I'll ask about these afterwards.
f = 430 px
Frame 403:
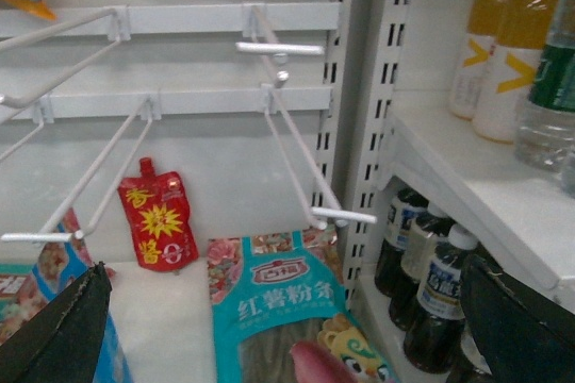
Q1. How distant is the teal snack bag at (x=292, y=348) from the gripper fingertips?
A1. 41 cm.

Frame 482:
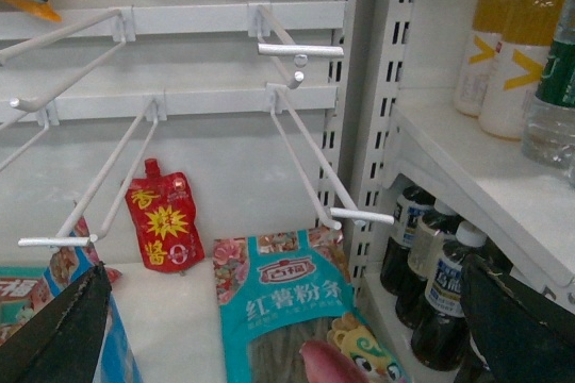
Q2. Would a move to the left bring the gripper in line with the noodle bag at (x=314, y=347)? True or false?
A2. False.

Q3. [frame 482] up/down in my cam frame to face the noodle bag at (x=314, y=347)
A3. Down.

